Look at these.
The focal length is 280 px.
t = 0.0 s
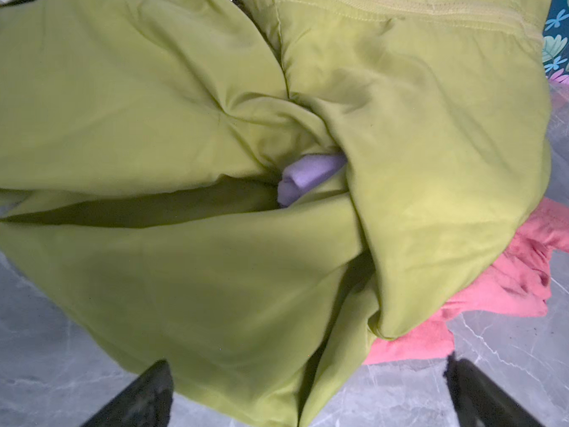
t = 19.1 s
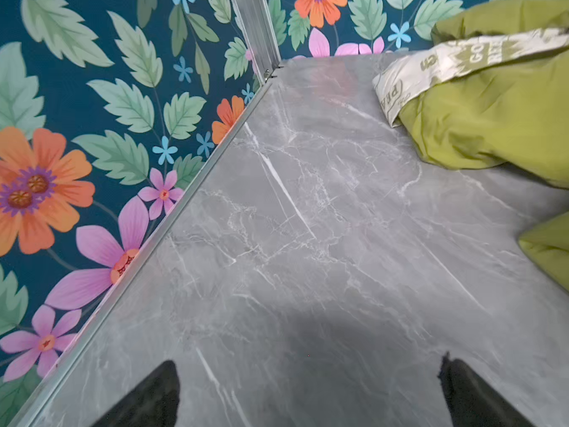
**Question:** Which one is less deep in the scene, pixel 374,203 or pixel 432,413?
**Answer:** pixel 432,413

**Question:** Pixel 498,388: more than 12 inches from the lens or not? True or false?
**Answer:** false

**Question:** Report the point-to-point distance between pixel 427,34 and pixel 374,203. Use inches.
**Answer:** 12.0 inches

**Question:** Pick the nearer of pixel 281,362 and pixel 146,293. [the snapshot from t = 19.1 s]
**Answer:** pixel 281,362

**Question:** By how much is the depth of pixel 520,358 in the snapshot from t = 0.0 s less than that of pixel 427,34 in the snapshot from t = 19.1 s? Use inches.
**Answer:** 5.9 inches

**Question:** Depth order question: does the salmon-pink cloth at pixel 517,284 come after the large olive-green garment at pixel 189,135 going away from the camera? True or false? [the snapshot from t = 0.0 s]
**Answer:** true

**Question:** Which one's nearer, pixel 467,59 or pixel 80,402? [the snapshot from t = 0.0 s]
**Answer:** pixel 80,402

